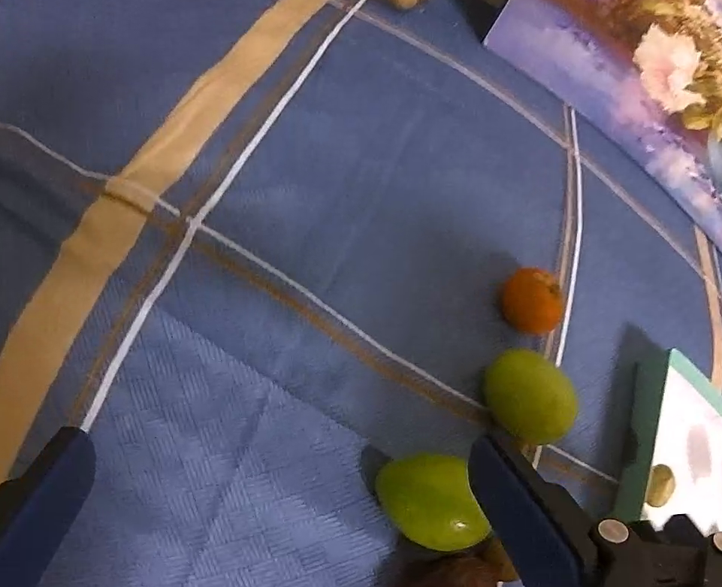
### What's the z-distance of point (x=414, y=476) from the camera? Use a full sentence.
From the viewpoint of this photo, point (x=414, y=476) is 6.6 inches away.

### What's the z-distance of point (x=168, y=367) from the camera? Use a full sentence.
From the viewpoint of this photo, point (x=168, y=367) is 6.6 inches away.

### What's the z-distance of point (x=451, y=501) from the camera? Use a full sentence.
From the viewpoint of this photo, point (x=451, y=501) is 6.4 inches away.

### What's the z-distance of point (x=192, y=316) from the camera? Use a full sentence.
From the viewpoint of this photo, point (x=192, y=316) is 7.0 inches away.

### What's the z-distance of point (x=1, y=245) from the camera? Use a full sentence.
From the viewpoint of this photo, point (x=1, y=245) is 6.0 inches away.

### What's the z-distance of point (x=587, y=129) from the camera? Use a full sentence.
From the viewpoint of this photo, point (x=587, y=129) is 14.2 inches away.

